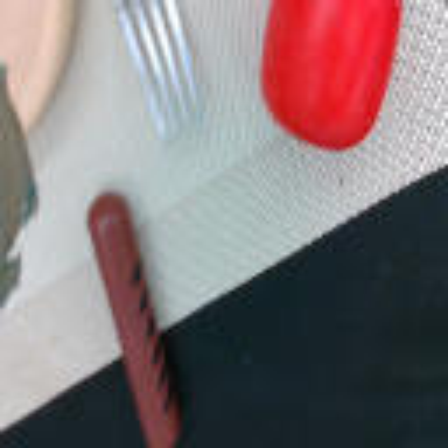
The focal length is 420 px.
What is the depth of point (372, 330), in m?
0.226
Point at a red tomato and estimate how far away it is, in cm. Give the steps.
Position in the image: (327, 64)
Endpoints: (264, 75), (390, 75)
Span in pixels = 390 - 264 = 126 px
Real span ≈ 4.6 cm
Depth = focal length × real span / span in pixels = 420 × 4.6 / 126 = 15.3 cm
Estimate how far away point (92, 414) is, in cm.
25.7
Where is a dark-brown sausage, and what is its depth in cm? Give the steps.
Position in the image: (110, 218)
Endpoints: (118, 325), (152, 316)
Span in pixels = √((152 - 118)² + (325 - 316)²) = 35 px
Real span ≈ 1.7 cm
Depth = focal length × real span / span in pixels = 420 × 1.7 / 35 = 20.4 cm
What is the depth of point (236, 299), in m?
0.227
